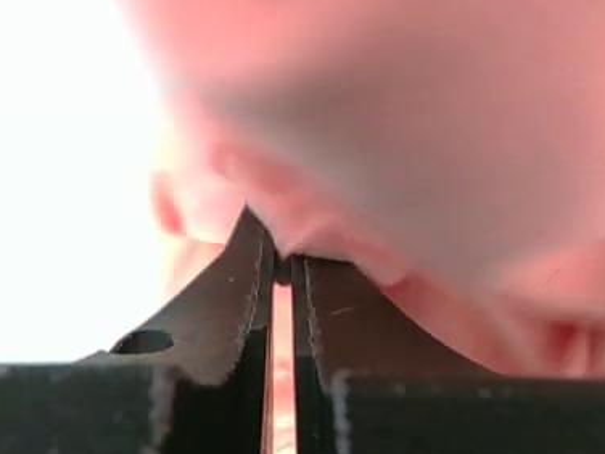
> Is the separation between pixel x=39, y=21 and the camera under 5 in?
nope
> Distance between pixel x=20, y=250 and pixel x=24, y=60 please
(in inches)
Best guess: 3.0 in.
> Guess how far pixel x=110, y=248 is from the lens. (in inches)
Depth: 9.9 in.
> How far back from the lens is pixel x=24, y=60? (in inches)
9.3 in or so.
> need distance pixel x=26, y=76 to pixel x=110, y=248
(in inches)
2.9 in
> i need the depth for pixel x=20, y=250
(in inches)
Approximately 10.0 in.
